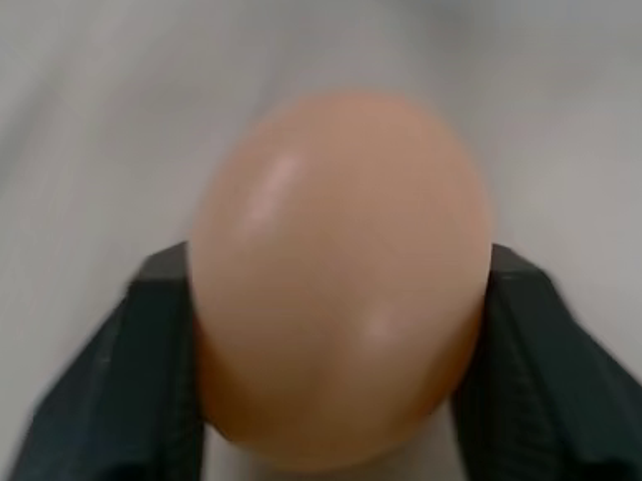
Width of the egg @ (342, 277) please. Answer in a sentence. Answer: The span of the egg @ (342, 277) from edge to edge is 33mm.
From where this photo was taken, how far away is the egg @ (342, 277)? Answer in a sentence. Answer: The distance between the lens and the egg @ (342, 277) is 69mm.
